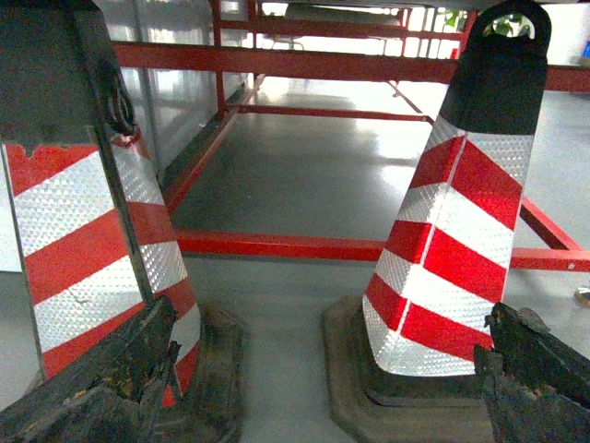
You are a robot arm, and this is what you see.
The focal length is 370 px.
[request] From the camera, how far is point (469,134) in cm? Round it.
[reply] 47 centimeters
[request] How far is point (110,196) from point (469,134) in cm? Round it.
[reply] 44 centimeters
[request] Quick sanity check: point (487,137) more than 30 centimeters out from the camera? Answer yes or no.
[reply] Yes
